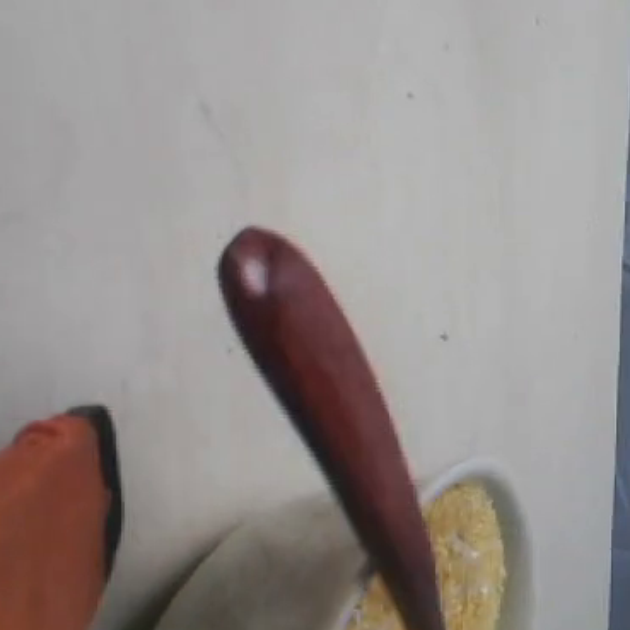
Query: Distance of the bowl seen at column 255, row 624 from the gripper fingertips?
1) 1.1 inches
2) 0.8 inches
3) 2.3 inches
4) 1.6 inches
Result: 4
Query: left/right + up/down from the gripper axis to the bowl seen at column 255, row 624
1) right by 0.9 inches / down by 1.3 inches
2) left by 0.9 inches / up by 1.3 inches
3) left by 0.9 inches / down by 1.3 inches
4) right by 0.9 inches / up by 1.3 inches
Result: 3
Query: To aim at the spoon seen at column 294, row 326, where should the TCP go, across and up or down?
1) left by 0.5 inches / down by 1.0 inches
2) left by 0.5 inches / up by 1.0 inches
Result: 2
